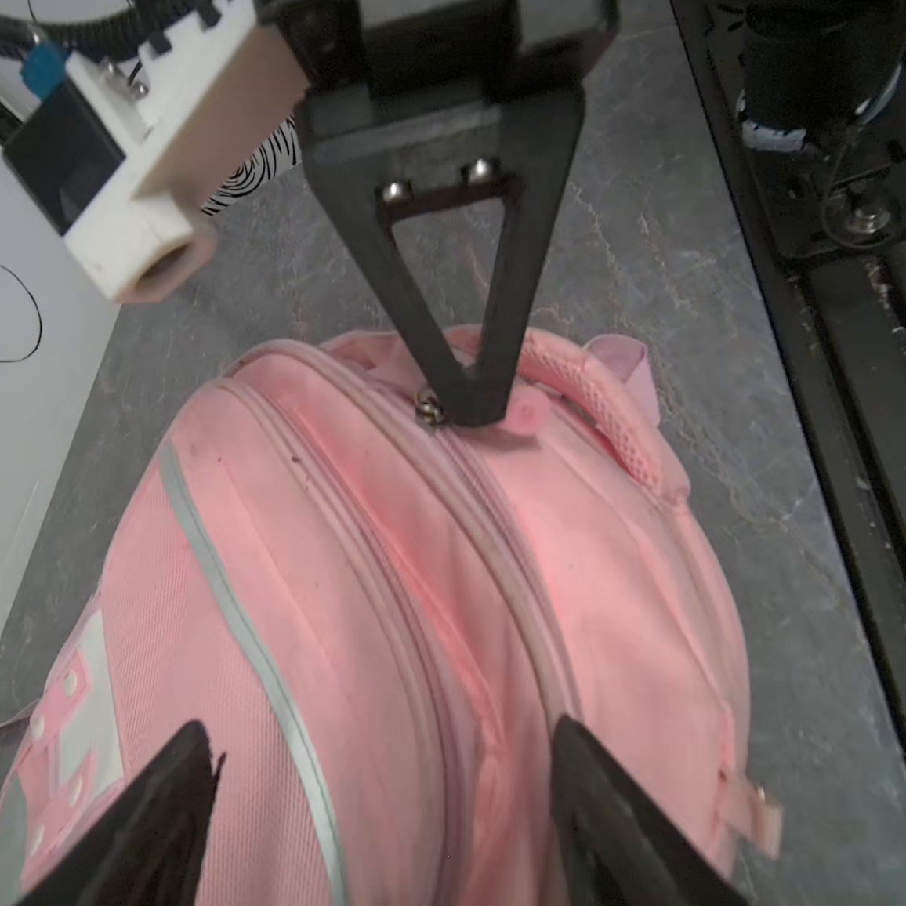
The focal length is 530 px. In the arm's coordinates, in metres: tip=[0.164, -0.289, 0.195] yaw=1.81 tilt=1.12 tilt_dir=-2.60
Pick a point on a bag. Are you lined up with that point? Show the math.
Bag: pixel (369, 618)
Spot straight below the gripper: (505, 764)
Gap right in the image ≈ -0.021 m
Gap up in the image ≈ 0.031 m
Image right, in the arm's axes = (cos(yaw), sin(yaw)) = (cos(1.81), sin(1.81)) = (-0.237, 0.972)
Image up, in the arm's axes = (-sin(yaw), cos(yaw)) = (-0.972, -0.237)
Move = gap right × image right + gap up × image up = -0.021 × (-0.237, 0.972) + 0.031 × (-0.972, -0.237) = (-0.025, -0.028) m
New position = tip + move = (0.164, -0.289) + (-0.025, -0.028) = (0.139, -0.317) m
Length of the move = √((-0.025)² + (-0.028)²) = 0.038 m
Lined up (within 0.02 m)? 0.038 ≥ 0.02, so no
